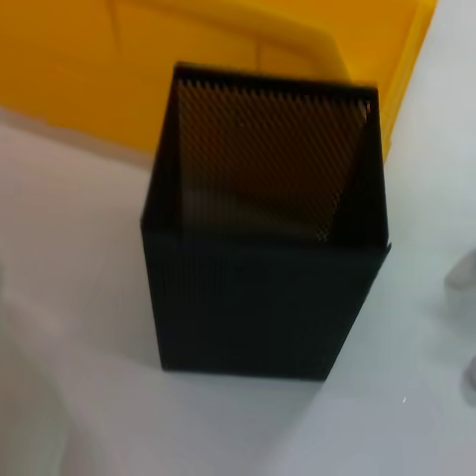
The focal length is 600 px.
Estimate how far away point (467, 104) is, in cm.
37.7
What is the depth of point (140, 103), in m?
0.288
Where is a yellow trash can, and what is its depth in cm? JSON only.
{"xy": [85, 64], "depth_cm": 27.6}
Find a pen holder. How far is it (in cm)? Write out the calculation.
Pixel: (266, 205)
Opposite edges: (248, 374), (284, 80)
Apparent size = √((284 − 248)² + (374 − 80)²) = 296 px
Actual size ≈ 12.2 cm
Depth = focal length × actual size ÷ apparent size = 600 × 12.2 ÷ 296 = 24.7 cm
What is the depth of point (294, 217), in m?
0.271
